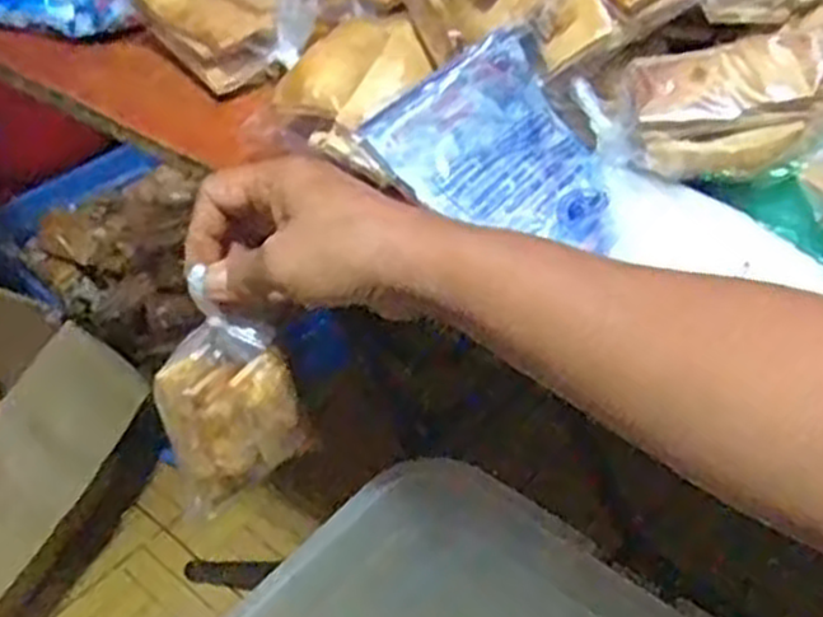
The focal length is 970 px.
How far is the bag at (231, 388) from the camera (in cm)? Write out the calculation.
Edges: (191, 269), (264, 481)
Actual size ≈ 12.0 cm
Size in pixels = √((264 − 191)² + (481 − 269)²) = 224 px
Distance from the camera = focal length × actual size ÷ size in pixels = 970 × 12.0 ÷ 224 = 52.0 cm
